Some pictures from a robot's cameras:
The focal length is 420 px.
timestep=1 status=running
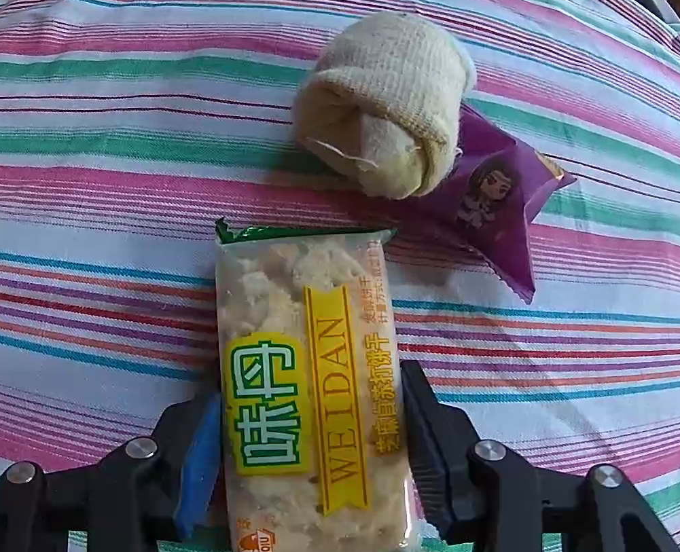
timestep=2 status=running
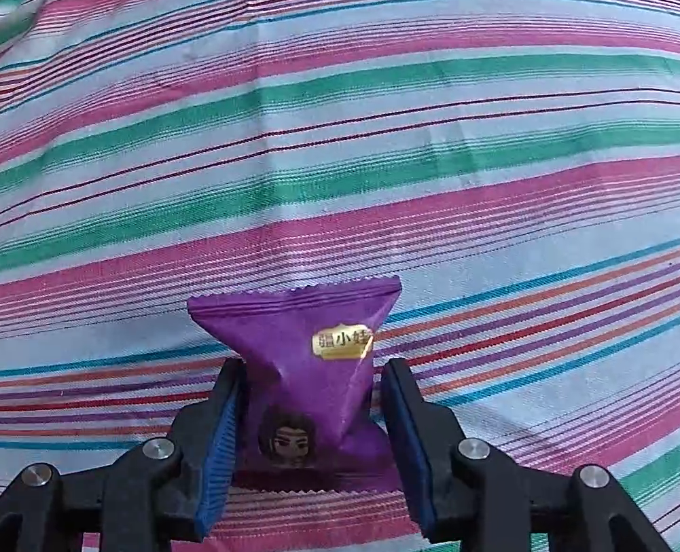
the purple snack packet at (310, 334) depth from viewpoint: 10.0 centimeters
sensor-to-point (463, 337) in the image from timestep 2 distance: 13.0 centimeters
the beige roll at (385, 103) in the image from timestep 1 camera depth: 11.1 centimeters
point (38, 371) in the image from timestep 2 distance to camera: 13.0 centimeters
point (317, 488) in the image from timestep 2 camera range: 10.2 centimeters
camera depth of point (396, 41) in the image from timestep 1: 12.3 centimeters
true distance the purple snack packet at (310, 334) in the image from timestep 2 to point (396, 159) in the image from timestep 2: 8.2 centimeters
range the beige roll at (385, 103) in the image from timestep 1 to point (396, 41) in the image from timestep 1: 3.2 centimeters
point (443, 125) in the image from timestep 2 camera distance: 15.4 centimeters
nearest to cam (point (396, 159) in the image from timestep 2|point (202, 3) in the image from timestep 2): point (396, 159) in the image from timestep 2
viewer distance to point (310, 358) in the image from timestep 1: 10.6 centimeters
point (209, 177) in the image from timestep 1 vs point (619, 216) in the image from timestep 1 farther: point (619, 216) in the image from timestep 1
